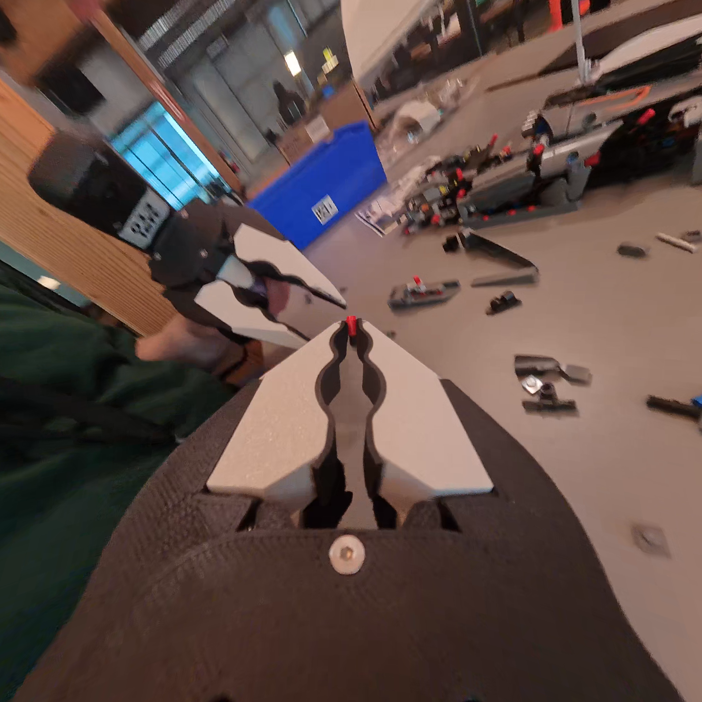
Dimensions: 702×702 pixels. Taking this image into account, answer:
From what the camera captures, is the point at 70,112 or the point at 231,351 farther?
the point at 70,112

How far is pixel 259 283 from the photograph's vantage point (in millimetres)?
266

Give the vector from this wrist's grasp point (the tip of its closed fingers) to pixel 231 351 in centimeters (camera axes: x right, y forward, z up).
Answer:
(-16.2, 24.8, -1.6)

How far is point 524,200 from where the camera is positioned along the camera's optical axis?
271 mm

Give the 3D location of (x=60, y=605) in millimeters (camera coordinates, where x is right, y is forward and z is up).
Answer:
(-135, 137, -119)

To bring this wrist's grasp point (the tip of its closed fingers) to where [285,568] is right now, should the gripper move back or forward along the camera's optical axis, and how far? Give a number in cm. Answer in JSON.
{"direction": "back", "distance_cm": 10.5}

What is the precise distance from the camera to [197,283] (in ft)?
0.75

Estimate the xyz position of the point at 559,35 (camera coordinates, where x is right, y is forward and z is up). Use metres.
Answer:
(0.379, 0.535, 0.573)

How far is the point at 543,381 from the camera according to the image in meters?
0.17

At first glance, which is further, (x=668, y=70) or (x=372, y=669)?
(x=668, y=70)

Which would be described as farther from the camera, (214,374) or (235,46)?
(235,46)

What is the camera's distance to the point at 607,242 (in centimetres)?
20.5

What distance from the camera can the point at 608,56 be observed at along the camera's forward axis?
37.7 centimetres

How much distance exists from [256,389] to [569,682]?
84 millimetres

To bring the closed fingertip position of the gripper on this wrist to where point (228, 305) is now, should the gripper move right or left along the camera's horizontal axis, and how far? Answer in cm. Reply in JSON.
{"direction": "left", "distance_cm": 9.1}

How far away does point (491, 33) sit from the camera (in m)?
1.92

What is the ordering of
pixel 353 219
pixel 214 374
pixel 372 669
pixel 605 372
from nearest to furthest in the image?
pixel 372 669, pixel 605 372, pixel 214 374, pixel 353 219

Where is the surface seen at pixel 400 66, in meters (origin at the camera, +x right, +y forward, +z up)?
(0.365, 2.152, 2.077)

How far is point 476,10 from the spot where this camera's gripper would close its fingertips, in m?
1.20

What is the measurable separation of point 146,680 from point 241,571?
15 mm

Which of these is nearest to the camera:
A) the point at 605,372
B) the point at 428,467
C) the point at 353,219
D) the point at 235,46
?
the point at 428,467

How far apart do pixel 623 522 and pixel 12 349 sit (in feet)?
1.21

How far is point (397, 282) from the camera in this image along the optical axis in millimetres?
321

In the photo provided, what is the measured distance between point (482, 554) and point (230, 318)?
20.7 cm

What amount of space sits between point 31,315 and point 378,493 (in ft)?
1.05

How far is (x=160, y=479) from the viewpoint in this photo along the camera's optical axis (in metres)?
0.07

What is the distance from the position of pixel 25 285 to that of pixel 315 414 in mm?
550
